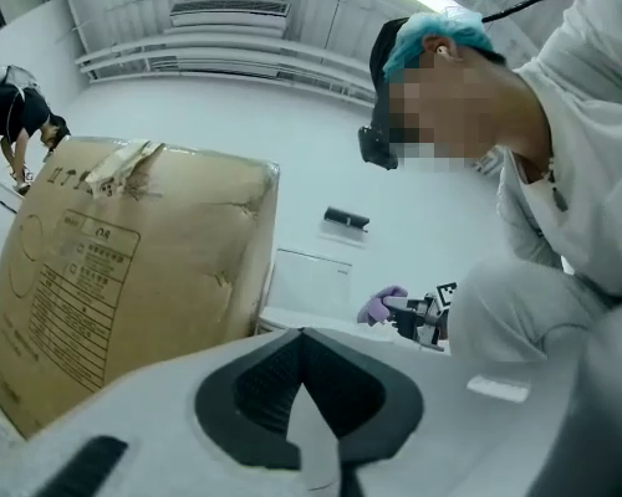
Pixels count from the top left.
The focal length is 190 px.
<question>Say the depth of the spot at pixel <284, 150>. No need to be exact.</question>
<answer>~1340 millimetres</answer>
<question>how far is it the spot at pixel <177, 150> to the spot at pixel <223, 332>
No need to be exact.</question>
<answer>~281 millimetres</answer>
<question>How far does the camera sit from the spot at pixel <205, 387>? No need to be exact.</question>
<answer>~52 millimetres</answer>
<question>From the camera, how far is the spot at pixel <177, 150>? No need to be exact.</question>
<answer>~235 millimetres</answer>
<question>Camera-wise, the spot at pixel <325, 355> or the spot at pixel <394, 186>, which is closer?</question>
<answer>the spot at pixel <325, 355></answer>
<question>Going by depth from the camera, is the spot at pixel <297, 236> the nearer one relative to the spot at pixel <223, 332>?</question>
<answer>nope</answer>
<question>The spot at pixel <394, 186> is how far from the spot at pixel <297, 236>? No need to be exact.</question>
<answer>~985 millimetres</answer>
